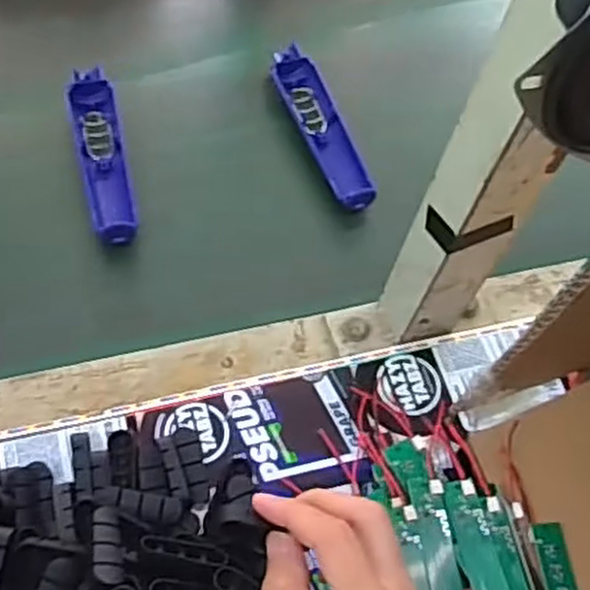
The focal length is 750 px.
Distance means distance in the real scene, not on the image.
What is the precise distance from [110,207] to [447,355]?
10.64 inches

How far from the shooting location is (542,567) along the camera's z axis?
43.7 centimetres

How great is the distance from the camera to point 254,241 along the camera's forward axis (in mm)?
603

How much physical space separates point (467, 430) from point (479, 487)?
0.159ft

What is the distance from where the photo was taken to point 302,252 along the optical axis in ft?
1.975

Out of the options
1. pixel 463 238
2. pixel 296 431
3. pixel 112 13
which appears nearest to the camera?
pixel 463 238

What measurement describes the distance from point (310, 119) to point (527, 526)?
0.364 metres

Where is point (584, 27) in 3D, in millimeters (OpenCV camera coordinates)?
(87, -81, 239)

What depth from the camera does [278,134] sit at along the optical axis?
0.688 meters

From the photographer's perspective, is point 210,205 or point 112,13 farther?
point 112,13

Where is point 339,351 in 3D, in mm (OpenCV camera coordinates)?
(30, 40, 525)

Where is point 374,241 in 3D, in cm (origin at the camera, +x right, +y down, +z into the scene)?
(6.1, -4.2, 60.4)

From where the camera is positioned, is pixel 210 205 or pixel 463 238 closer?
pixel 463 238

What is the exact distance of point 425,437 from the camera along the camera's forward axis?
1.545ft

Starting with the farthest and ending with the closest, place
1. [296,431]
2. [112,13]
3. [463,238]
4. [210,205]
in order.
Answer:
[112,13] > [210,205] > [296,431] > [463,238]

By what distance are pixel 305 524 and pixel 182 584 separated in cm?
9.7

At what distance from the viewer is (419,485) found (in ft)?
1.485

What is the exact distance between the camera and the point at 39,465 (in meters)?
0.438

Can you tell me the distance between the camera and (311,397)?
492mm

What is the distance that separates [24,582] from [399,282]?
0.968 feet

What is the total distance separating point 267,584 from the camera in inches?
13.67

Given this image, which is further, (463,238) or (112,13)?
(112,13)

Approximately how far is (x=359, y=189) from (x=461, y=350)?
15.0 centimetres
